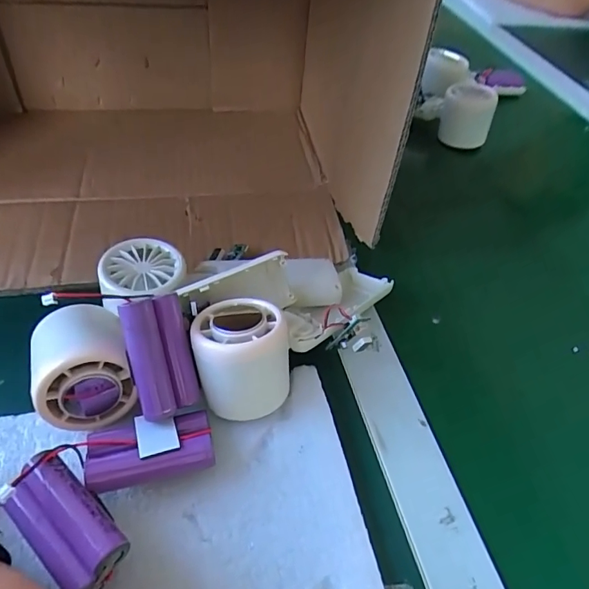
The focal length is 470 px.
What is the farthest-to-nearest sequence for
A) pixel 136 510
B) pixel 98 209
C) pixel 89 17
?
pixel 89 17 → pixel 98 209 → pixel 136 510

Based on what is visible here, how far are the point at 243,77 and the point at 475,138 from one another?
37.9 cm

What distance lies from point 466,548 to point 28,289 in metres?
0.339

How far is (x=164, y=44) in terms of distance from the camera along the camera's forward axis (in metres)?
0.572

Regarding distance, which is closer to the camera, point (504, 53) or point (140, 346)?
point (140, 346)

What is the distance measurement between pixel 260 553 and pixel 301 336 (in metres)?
0.124

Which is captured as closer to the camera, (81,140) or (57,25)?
(57,25)

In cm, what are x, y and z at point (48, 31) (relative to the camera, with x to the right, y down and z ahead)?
(-25.6, -27.3, 48.8)

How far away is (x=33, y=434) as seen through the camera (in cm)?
27.3

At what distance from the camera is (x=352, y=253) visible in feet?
1.260

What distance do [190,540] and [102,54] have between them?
0.516m

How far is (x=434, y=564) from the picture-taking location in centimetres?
25.5

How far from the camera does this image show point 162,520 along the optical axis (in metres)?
0.250

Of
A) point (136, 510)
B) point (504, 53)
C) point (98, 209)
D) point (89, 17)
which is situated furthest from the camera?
point (504, 53)

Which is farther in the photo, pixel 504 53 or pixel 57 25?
pixel 504 53

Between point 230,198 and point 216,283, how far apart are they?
0.182 metres

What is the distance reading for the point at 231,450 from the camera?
275 mm

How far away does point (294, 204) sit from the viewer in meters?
0.483

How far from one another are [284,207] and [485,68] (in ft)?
1.177

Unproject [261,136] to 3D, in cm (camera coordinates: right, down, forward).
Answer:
(-4.0, -19.5, 57.9)

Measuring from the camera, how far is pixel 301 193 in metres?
0.471

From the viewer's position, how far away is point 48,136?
527 millimetres

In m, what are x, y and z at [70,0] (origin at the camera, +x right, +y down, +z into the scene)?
(-0.215, -0.283, 0.451)
